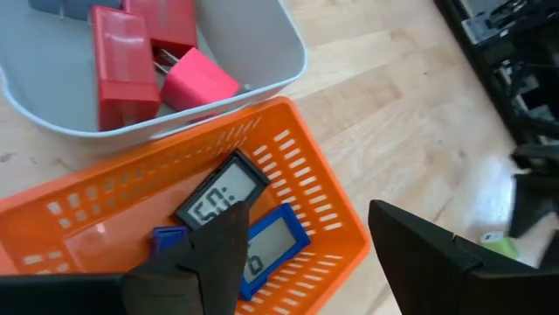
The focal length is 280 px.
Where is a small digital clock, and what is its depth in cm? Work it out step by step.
Pixel: (238, 183)
Edge pixels: (192, 228), (255, 165)
Size in the image = sqrt((255 - 192)^2 + (228 - 165)^2) = 89 px
Actual size: about 6.0 cm
Distance from the camera = focal length * actual size / size in the image = 280 * 6.0 / 89 = 18.9 cm
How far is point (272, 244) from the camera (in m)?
0.197
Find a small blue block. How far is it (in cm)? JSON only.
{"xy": [169, 235], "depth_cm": 15.4}
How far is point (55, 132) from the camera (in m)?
0.093
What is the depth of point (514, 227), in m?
0.329
